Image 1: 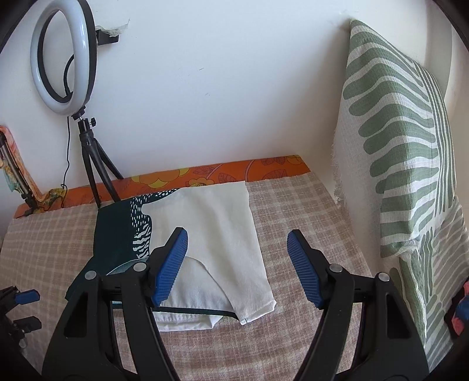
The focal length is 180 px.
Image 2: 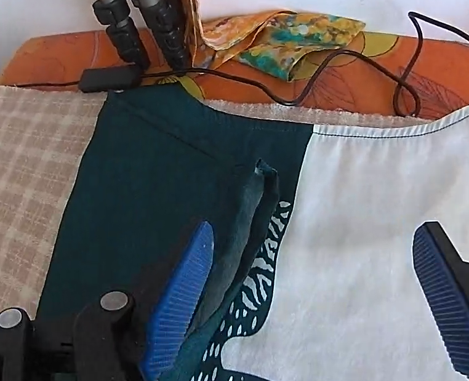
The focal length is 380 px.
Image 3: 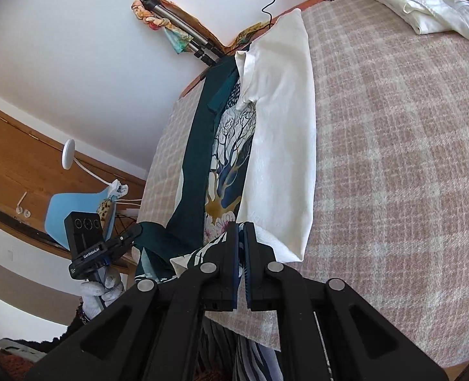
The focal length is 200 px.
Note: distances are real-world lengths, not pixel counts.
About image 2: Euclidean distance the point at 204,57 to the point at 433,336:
24.8 centimeters
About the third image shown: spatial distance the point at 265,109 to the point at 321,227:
16.5 centimeters
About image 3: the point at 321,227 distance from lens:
16.0 centimeters
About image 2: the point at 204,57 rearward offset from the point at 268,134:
4.0 centimeters
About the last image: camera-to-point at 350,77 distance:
17.1 centimeters
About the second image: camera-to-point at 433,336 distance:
16.4 centimeters
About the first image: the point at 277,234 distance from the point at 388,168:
25.9 centimeters
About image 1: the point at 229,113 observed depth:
36.2 centimeters
